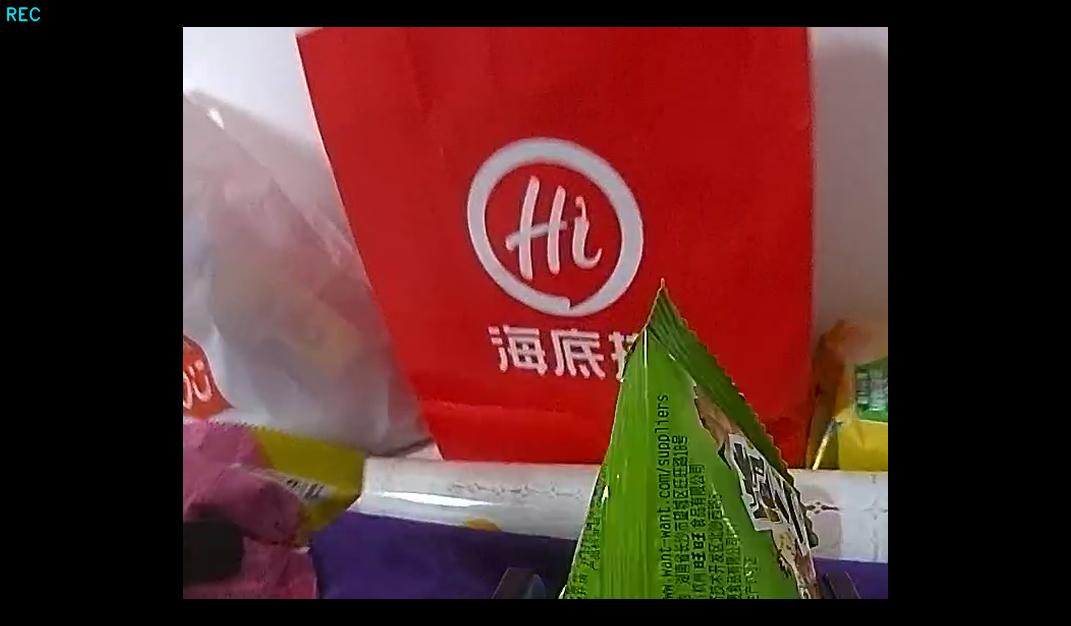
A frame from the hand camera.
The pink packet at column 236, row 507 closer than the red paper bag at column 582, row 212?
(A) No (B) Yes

B

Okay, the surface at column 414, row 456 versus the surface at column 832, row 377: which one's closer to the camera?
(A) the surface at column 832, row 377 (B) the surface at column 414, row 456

A

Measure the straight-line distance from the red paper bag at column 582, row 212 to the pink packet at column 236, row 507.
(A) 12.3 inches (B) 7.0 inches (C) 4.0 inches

B

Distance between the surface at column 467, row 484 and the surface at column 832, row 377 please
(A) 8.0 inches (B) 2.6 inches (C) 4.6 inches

A

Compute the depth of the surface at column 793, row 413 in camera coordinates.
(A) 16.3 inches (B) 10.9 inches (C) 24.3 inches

B

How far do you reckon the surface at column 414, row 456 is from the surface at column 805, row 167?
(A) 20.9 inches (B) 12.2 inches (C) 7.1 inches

B

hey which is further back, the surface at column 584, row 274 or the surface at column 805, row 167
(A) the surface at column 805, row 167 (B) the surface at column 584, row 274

B

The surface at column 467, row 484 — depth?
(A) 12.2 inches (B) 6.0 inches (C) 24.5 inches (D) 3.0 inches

A

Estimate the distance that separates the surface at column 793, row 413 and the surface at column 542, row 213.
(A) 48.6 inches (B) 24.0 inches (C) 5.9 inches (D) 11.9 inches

C

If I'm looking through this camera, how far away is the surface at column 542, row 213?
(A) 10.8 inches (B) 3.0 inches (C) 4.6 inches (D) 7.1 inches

A

